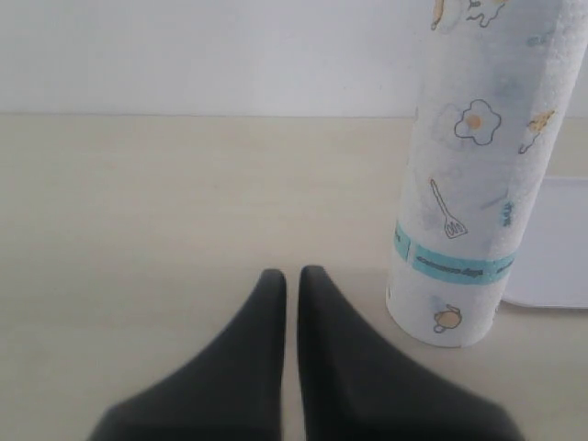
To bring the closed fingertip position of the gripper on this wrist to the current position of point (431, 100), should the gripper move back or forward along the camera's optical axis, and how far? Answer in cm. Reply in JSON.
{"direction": "forward", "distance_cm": 14.1}

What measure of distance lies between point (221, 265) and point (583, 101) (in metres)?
0.607

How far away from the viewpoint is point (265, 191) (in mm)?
501

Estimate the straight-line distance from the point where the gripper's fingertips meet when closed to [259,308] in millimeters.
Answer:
31

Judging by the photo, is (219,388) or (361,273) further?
(361,273)

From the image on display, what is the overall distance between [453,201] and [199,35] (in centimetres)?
46.8

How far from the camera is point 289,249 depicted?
0.416 metres

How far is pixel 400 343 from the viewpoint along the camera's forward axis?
32.9 cm

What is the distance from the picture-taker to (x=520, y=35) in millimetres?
217

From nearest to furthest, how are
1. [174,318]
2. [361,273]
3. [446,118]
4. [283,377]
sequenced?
[446,118] → [283,377] → [174,318] → [361,273]

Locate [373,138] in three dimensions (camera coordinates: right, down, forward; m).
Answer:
(0.112, -0.085, 0.625)

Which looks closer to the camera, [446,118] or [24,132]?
[446,118]

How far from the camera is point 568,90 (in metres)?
0.237

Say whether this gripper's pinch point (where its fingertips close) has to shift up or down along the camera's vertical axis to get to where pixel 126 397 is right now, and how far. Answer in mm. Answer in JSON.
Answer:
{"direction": "down", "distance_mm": 93}

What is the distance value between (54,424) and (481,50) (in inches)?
12.57

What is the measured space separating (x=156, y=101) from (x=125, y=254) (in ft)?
1.084

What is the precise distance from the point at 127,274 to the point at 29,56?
42.4cm

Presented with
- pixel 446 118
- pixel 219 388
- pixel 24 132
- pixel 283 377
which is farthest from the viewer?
pixel 24 132

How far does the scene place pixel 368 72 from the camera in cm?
64.6

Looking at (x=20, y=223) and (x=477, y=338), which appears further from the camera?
(x=20, y=223)

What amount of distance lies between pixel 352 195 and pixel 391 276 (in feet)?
0.563

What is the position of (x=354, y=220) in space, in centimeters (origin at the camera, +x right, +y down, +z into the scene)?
(6.3, 2.1, 45.7)

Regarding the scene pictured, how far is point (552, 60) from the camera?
223 mm

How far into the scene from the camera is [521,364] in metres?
0.315

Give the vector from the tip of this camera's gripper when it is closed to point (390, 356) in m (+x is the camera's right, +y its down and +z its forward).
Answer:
(0.014, -0.006, -0.045)

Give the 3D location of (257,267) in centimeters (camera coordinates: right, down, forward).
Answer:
(-3.0, 5.9, 39.4)

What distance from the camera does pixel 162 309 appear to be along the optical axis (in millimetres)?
352
